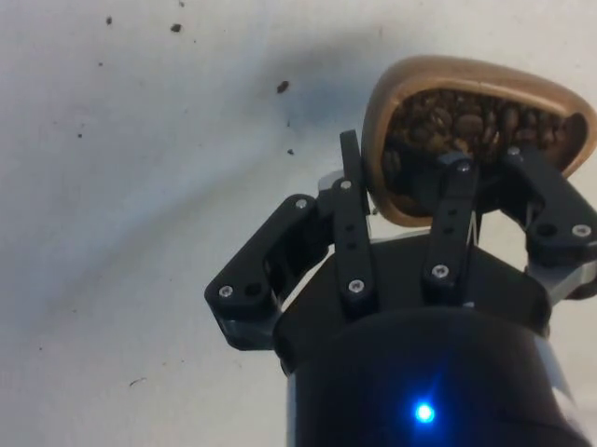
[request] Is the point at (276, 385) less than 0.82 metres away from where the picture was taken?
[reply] yes
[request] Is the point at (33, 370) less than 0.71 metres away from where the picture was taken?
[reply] yes
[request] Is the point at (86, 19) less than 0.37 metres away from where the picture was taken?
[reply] yes
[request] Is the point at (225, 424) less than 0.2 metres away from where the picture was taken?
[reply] no
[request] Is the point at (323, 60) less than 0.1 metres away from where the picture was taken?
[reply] no
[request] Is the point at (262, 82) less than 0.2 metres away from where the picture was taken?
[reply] no
